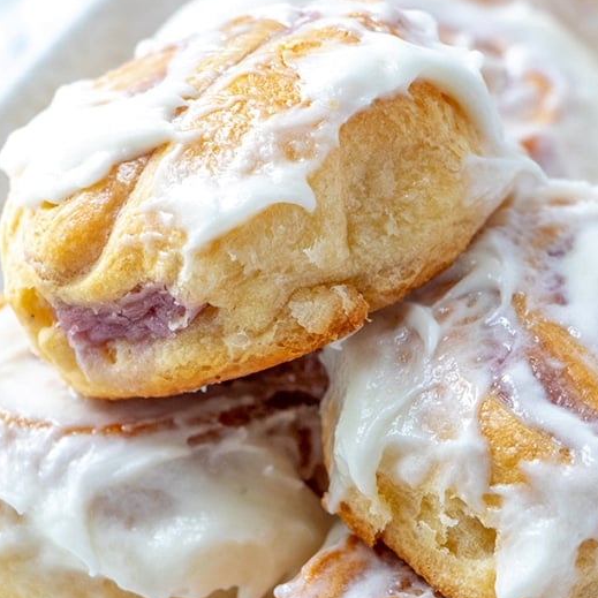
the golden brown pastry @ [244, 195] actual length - 8.0 cm
